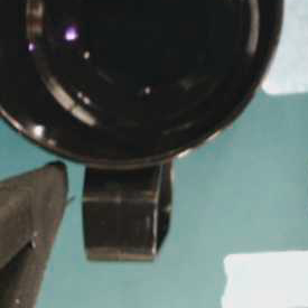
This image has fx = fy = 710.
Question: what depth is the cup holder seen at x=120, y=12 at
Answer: 20.9 centimeters

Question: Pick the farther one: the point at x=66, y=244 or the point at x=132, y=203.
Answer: the point at x=66, y=244

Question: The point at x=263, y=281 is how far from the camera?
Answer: 22.1 centimeters

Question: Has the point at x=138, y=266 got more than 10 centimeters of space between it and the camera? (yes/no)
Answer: yes

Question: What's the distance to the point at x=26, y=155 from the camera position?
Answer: 22.7 centimeters

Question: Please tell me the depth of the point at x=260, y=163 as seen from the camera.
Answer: 21.8 centimeters

